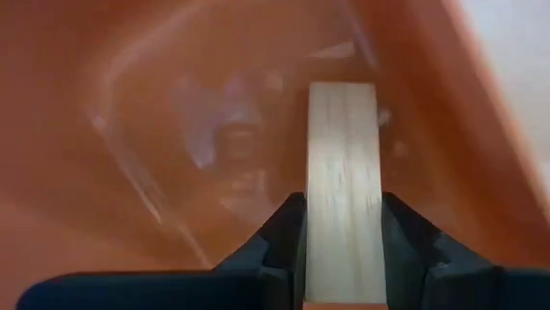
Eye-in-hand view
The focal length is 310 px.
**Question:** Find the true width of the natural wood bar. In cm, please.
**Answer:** Just about 2.4 cm.

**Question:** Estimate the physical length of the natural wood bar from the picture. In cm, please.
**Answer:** I'd say 7.6 cm.

